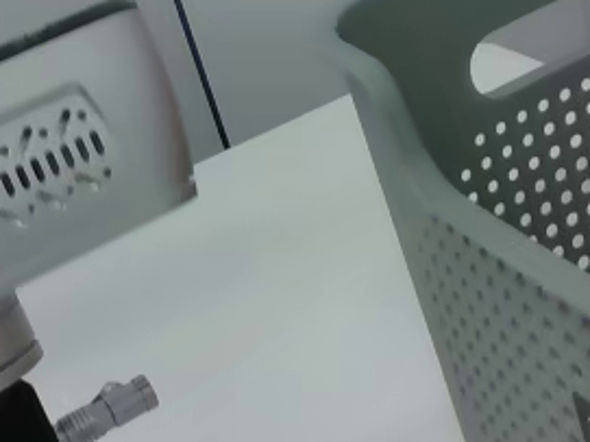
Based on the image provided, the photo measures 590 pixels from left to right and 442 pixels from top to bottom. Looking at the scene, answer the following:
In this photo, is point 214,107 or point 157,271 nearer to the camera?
point 157,271

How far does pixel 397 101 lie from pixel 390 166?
3.1 centimetres

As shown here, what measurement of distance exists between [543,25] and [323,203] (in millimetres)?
306

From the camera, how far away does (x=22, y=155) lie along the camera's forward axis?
293mm

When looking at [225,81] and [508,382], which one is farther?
[225,81]

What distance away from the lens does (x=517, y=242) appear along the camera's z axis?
0.361m

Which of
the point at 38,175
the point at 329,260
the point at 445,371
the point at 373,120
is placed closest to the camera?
the point at 38,175

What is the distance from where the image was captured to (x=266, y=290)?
686 mm

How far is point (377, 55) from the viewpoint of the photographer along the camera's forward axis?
1.559 feet

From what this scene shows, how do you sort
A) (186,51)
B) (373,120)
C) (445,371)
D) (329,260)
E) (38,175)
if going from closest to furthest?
(38,175)
(373,120)
(445,371)
(329,260)
(186,51)

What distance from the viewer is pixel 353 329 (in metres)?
0.632

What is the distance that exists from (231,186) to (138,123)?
0.500 metres

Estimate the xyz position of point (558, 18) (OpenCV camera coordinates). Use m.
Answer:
(0.190, -0.147, 0.973)

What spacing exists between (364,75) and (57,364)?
333mm

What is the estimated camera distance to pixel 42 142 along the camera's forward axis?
0.294 metres

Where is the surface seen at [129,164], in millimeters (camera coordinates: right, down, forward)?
(-38, -13, 303)

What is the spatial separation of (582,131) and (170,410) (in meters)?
0.228

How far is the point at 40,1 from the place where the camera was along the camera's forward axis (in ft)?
2.931

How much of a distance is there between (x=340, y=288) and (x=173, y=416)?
0.112 meters

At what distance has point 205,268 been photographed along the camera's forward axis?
0.723 meters

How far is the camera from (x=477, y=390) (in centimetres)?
46.8

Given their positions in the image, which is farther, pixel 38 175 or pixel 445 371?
pixel 445 371

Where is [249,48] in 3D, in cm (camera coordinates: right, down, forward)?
(-3.3, -12.4, 94.9)
